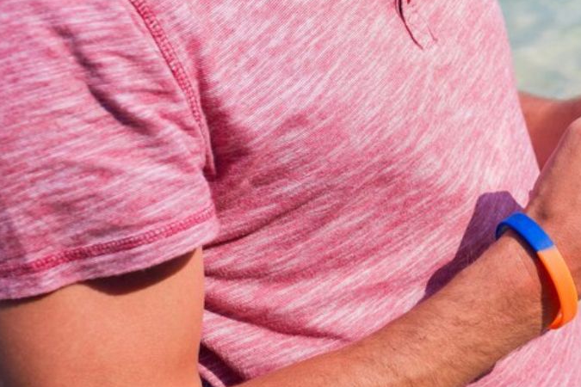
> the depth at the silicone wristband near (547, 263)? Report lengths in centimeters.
Around 100.3cm.
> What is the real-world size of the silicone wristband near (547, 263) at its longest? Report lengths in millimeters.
Around 66mm.
